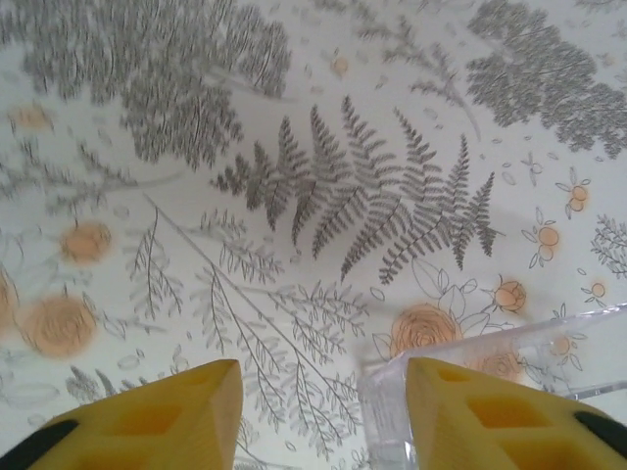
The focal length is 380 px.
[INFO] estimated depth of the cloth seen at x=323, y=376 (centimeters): 18.8
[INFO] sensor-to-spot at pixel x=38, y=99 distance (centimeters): 18.5
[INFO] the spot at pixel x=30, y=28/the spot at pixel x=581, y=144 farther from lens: spot at pixel x=581, y=144
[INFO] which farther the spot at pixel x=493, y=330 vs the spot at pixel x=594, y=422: spot at pixel x=493, y=330
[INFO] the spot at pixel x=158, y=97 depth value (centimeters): 19.6
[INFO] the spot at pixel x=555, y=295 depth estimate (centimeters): 21.7
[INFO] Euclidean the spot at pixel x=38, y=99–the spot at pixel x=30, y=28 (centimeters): 3.9
